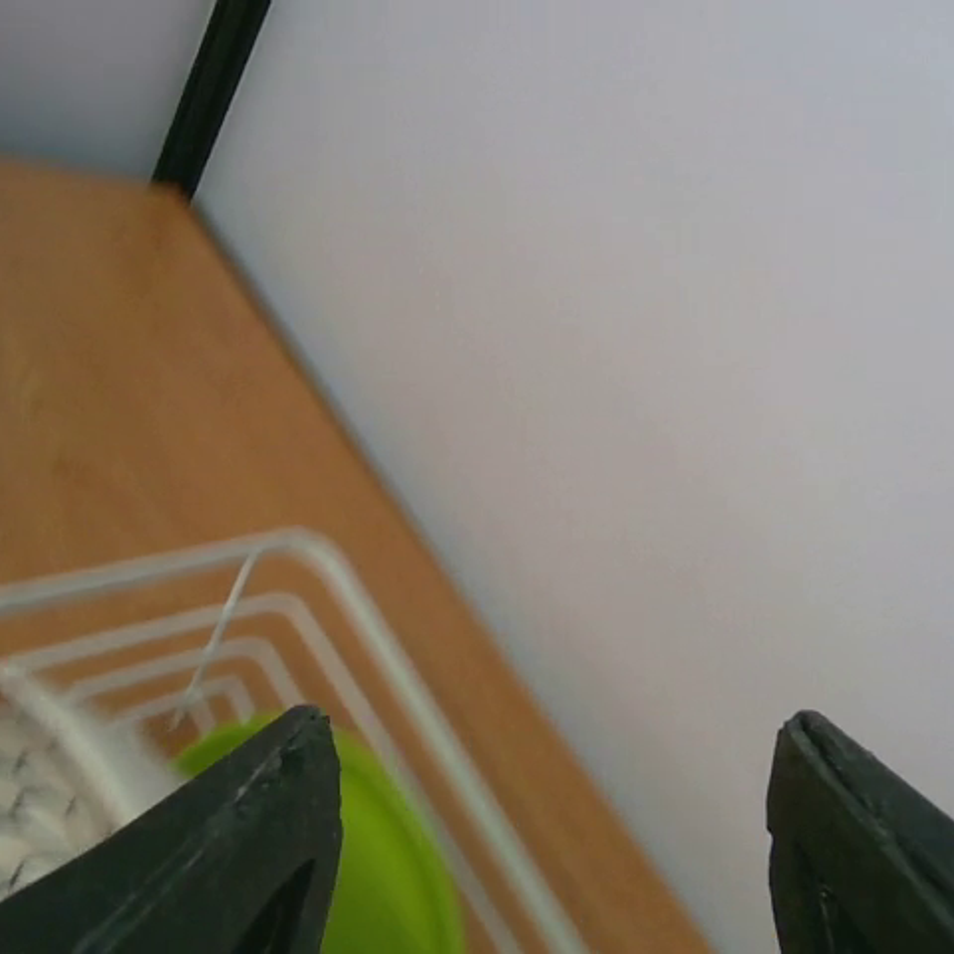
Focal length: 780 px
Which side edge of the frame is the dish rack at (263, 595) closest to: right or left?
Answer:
left
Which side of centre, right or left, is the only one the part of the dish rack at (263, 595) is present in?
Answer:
left
